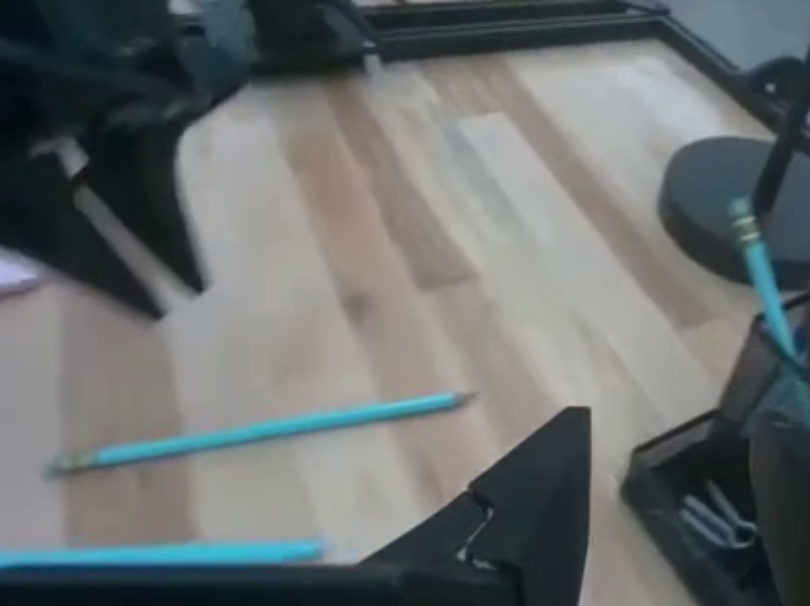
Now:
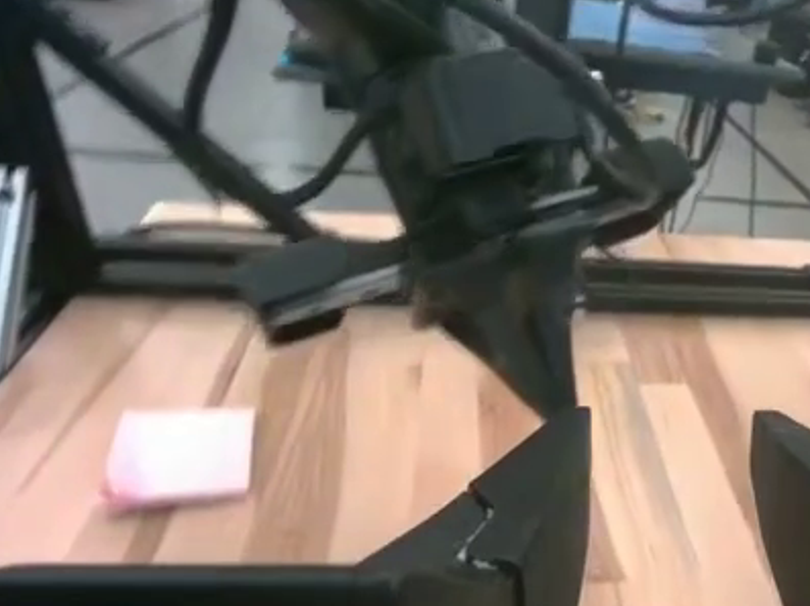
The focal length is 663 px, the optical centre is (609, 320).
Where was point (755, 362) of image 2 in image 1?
[566, 86]
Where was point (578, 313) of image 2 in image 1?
[371, 61]
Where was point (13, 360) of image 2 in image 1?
out of view
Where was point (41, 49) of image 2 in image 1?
out of view
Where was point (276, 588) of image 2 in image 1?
on the gripper
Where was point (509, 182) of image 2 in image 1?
out of view
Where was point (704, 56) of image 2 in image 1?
out of view
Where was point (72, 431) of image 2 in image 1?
out of view
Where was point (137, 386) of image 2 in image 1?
out of view
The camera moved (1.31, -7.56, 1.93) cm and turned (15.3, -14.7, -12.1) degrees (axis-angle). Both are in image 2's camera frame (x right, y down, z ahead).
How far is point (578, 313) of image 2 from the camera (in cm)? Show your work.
Match in image 1: (371, 61)
Lens distortion: small
Corrected for the turn = (371, 61) rotated by (-15.3, 14.7, 12.1) degrees = (594, 235)
Shift in y = 235 − 313 = -78 px
Pixels from centre = 235 − 320 = -85 px
Depth = (focal length × move down − pixels from centre × move ahead) / shift = (663 × (-7.56) − (-85) × 1.93) / (-78) = (-5012.28 − (-164.05)) / (-78) = -4848.23 / (-78) = 62.2 cm
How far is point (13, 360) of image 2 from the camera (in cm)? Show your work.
Match in image 1: out of view, so can't triangulate
Depth by eye ≈ 45.7 cm
